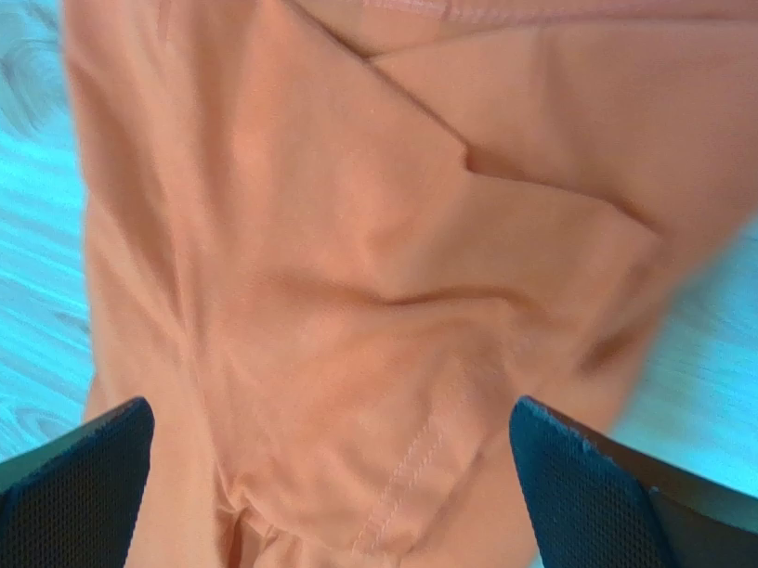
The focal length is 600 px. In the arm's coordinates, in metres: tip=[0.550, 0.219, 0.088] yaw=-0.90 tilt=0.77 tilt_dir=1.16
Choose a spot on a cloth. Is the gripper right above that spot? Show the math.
Cloth: at (421, 187)
Spot straight below the gripper: (418, 340)
Gap right in the picture: about 0.002 m
Gap up in the picture: about 0.052 m
Picture right, in the arm's axes = (cos(yaw), sin(yaw)) = (cos(-0.90), sin(-0.90)) = (0.622, -0.783)
Picture up, in the arm's axes = (-sin(yaw), cos(yaw)) = (0.783, 0.622)
Move = gap right * picture right + gap up * picture up = 0.002 * (0.622, -0.783) + 0.052 * (0.783, 0.622) = (0.042, 0.031) m
Target = tip + move = (0.550, 0.219) + (0.042, 0.031) = (0.592, 0.250) m
Length of the move = sqrt(0.042^2 + 0.031^2) = 0.052 m
Lined up (within 0.02 m)? 0.052 >= 0.02, so no
